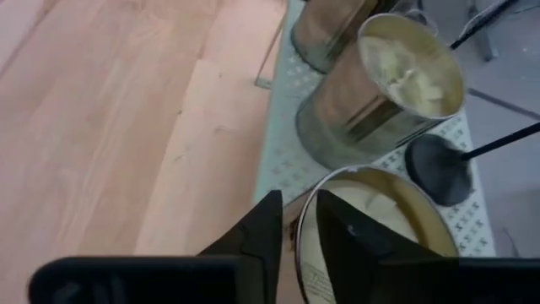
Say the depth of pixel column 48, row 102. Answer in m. 0.300 metres
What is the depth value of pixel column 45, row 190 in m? 0.266 metres
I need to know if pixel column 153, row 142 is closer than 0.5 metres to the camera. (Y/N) Y
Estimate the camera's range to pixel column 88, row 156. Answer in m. 0.290 metres
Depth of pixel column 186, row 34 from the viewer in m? 0.393 metres
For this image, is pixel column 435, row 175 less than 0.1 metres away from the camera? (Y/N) N
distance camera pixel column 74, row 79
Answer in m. 0.318 metres
